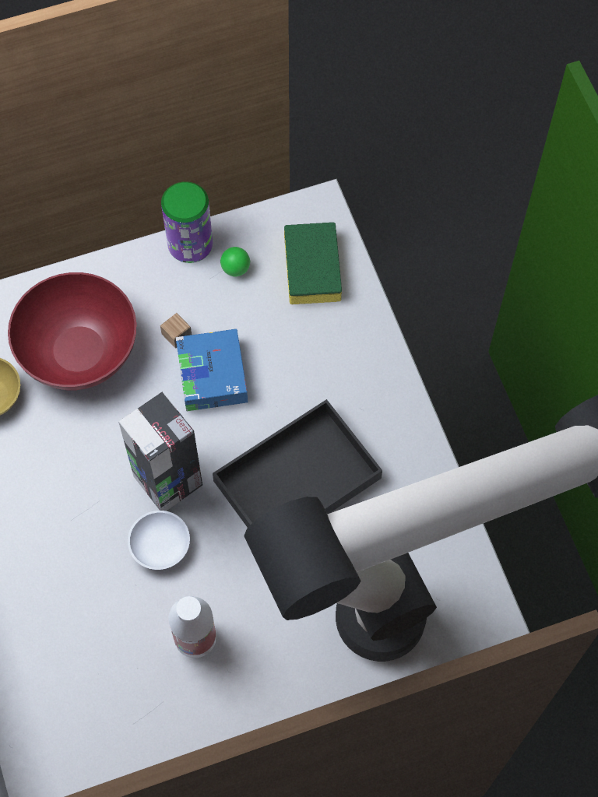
**Please give distance of the box at pixel column 212, row 370 from the bottle at pixel column 192, row 626. (in m) Return JSON.**
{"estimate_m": 0.39}

**Could you tell me how far apart the tray at pixel column 299, row 466 and the ball at pixel column 235, row 261 really are, in m? Return JSON.**
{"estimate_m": 0.31}

**For this image, determine the depth of the bottle at pixel column 192, row 626. (in m) Return JSON.**
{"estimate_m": 1.82}

**How much distance lies between the spot at pixel column 143, row 156 and the spot at pixel column 325, row 479, point to point, in m? Return JSON.**
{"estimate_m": 0.72}

**What depth does the camera see the box at pixel column 212, row 370 at, in m? Return JSON.**
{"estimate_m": 2.04}

**Work out whether the spot at pixel column 83, row 352 or the spot at pixel column 268, row 104 is the more distant one. Return JSON.**
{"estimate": "spot at pixel column 268, row 104"}

**Say whether the tray at pixel column 299, row 466 is located less than 3 m from the camera that shot this. Return JSON.**
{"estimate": true}

**Find the real distance, not the image one, between the spot at pixel column 11, row 110 and the spot at pixel column 177, row 213. (in m) Return JSON.**
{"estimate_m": 0.35}

